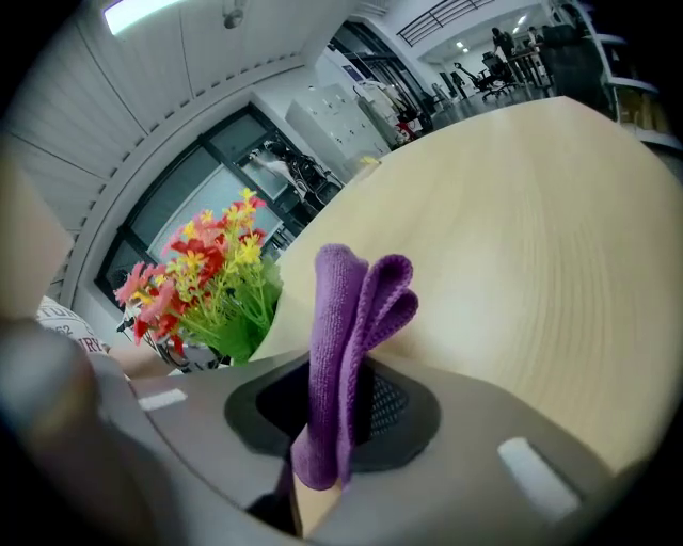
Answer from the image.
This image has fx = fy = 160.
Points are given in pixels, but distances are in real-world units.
need distance the spot at x=383, y=133 to the spot at x=234, y=155
The distance is about 239 cm.

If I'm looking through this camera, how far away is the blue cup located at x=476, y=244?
This photo doesn't show any blue cup.

Next, the distance between the spot at x=380, y=383 and the spot at x=385, y=146.
Around 290 cm, point to point.

What is the depth value of the folded purple cloth located at x=348, y=308?
Roughly 8 cm.

